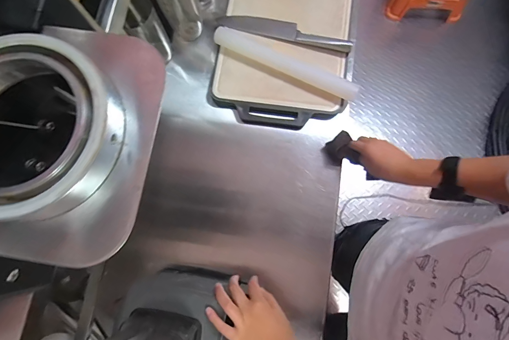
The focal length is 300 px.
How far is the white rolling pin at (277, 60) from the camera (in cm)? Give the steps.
Edges: (215, 31), (357, 95)
True size parallel to the image plane ~ 35.0 cm
Size in pixels = sqrt((357 - 215)**2 + (95 - 31)**2) = 156 px
Distance = focal length * true size / size in pixels = 300 * 35.0 / 156 = 67.3 cm
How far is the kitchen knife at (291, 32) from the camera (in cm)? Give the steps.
Edges: (214, 19), (353, 46)
True size parallel to the image plane ~ 33.1 cm
Size in pixels = sqrt((353 - 214)**2 + (46 - 19)**2) = 142 px
Distance = focal length * true size / size in pixels = 300 * 33.1 / 142 = 69.9 cm
